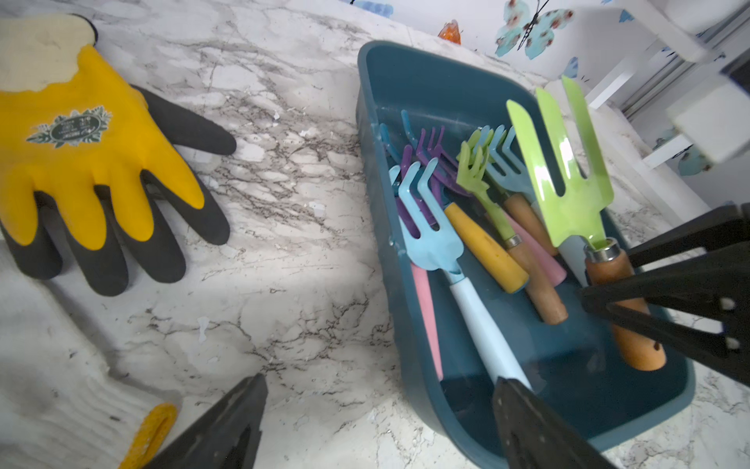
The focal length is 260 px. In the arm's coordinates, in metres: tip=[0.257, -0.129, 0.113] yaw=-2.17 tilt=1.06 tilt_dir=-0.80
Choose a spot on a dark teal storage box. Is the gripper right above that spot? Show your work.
Dark teal storage box: at (610, 399)
Where the gripper would land: (328, 400)
Gap right in the image ≈ 0.213 m
Gap up in the image ≈ 0.002 m
Image right, in the arm's axes = (cos(yaw), sin(yaw)) = (cos(-2.17), sin(-2.17)) = (-0.564, -0.826)
Image up, in the arm's axes = (-sin(yaw), cos(yaw)) = (0.826, -0.564)
Move = gap right × image right + gap up × image up = 0.213 × (-0.564, -0.826) + 0.002 × (0.826, -0.564) = (-0.118, -0.177) m
Goal = tip + move = (0.257, -0.129) + (-0.118, -0.177) = (0.139, -0.306) m
Distance to move = √((-0.118)² + (-0.177)²) = 0.213 m
Lined up (within 0.02 m)? 0.213 ≥ 0.02, so no
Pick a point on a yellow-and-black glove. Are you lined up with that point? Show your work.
Yellow-and-black glove: at (90, 132)
Where the gripper would land: (328, 400)
Gap right in the image ≈ -0.184 m
Gap up in the image ≈ 0.148 m
Image right, in the arm's axes = (cos(yaw), sin(yaw)) = (cos(-2.17), sin(-2.17)) = (-0.564, -0.826)
Image up, in the arm's axes = (-sin(yaw), cos(yaw)) = (0.826, -0.564)
Move = gap right × image right + gap up × image up = -0.184 × (-0.564, -0.826) + 0.148 × (0.826, -0.564) = (0.226, 0.069) m
Goal = tip + move = (0.257, -0.129) + (0.226, 0.069) = (0.483, -0.060) m
Distance to move = √(0.226² + 0.069²) = 0.236 m
Lined up (within 0.02 m)? 0.236 ≥ 0.02, so no
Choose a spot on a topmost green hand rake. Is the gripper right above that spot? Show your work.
Topmost green hand rake: at (571, 210)
Where the gripper would land: (328, 400)
Gap right in the image ≈ 0.121 m
Gap up in the image ≈ 0.092 m
Image right, in the arm's axes = (cos(yaw), sin(yaw)) = (cos(-2.17), sin(-2.17)) = (-0.564, -0.826)
Image up, in the arm's axes = (-sin(yaw), cos(yaw)) = (0.826, -0.564)
Move = gap right × image right + gap up × image up = 0.121 × (-0.564, -0.826) + 0.092 × (0.826, -0.564) = (0.008, -0.152) m
Goal = tip + move = (0.257, -0.129) + (0.008, -0.152) = (0.265, -0.281) m
Distance to move = √(0.008² + (-0.152)²) = 0.152 m
Lined up (within 0.02 m)? 0.152 ≥ 0.02, so no
